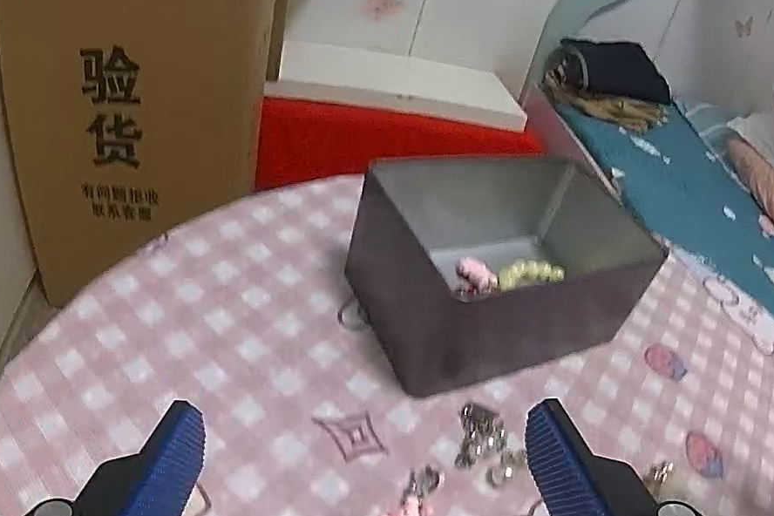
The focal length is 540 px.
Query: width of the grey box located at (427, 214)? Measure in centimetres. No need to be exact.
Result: 11
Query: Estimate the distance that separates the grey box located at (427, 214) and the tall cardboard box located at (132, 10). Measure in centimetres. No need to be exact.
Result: 64
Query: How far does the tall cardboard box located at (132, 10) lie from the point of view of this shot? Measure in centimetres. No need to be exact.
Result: 67
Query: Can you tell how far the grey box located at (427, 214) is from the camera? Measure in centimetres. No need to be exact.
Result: 30
